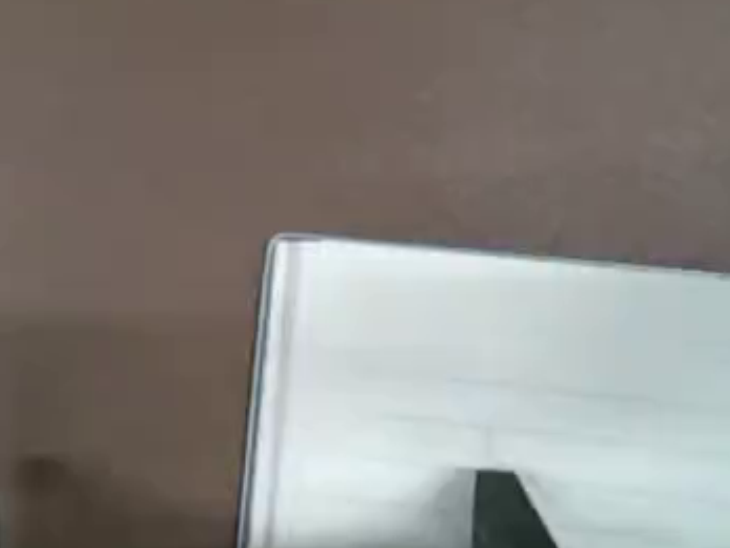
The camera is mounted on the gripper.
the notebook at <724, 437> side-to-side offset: right 9cm
